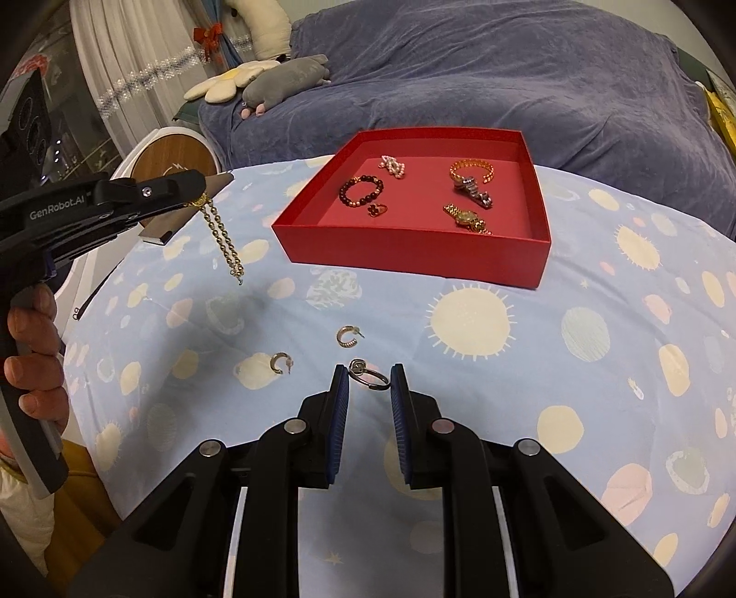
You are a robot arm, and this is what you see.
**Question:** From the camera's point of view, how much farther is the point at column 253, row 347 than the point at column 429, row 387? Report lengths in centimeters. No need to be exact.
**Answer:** 5 centimeters

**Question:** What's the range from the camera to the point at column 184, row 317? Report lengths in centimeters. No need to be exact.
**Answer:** 27 centimeters

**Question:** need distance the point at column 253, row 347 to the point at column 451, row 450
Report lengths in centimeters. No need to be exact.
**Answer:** 20 centimeters

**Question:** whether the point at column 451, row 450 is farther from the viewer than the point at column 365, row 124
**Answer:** nope

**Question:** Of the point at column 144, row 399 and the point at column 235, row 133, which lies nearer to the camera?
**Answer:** the point at column 144, row 399

